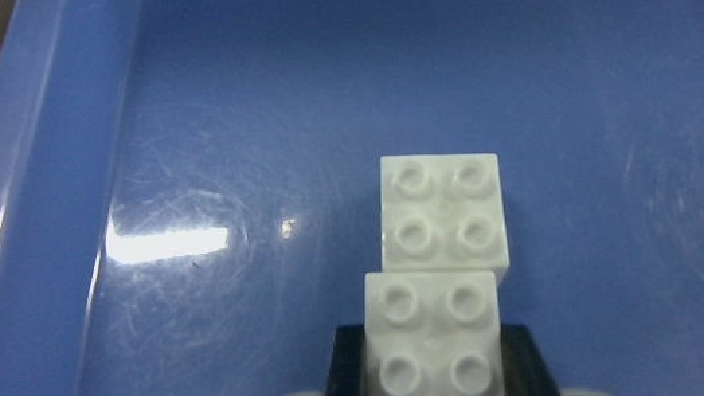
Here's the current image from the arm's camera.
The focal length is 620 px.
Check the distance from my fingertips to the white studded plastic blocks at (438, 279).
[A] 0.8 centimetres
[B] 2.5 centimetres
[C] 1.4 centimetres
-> B
